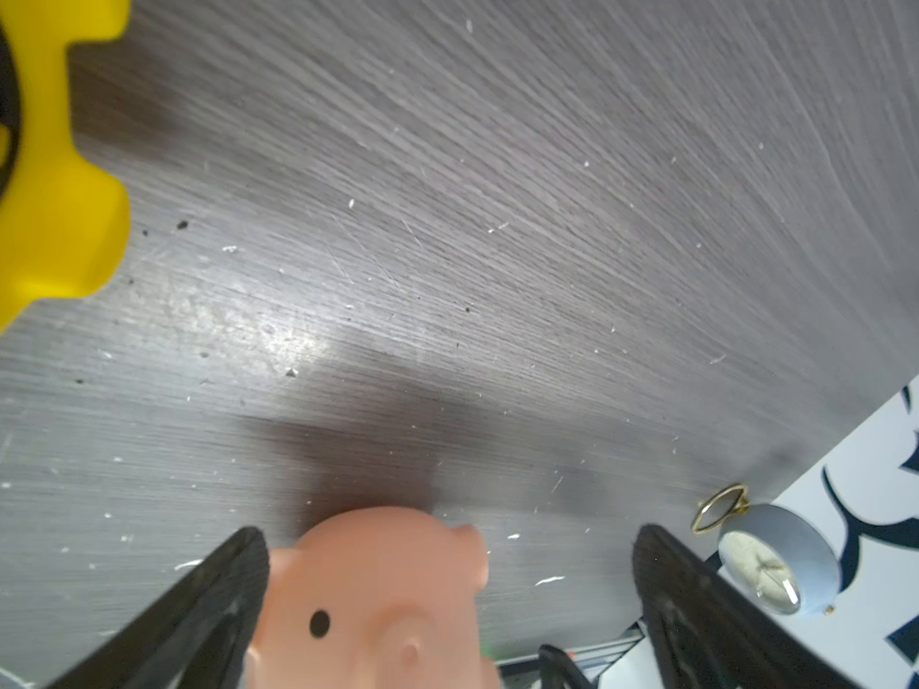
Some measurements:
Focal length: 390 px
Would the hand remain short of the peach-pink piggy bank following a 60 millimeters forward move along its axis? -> no
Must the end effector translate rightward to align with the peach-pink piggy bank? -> no
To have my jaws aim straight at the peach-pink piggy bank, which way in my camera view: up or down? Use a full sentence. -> For the fingers to point right at the peach-pink piggy bank, the wrist-cam view says move down.
